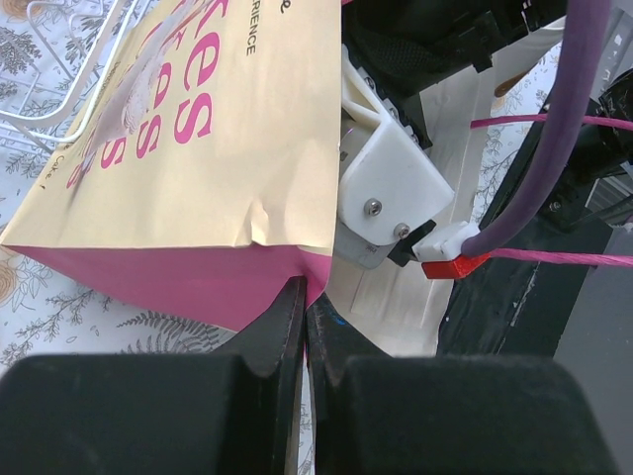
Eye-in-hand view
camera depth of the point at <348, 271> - 34 cm
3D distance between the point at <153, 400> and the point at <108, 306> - 34 cm
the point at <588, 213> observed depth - 46 cm
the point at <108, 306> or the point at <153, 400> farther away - the point at <108, 306>
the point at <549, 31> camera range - 31 cm
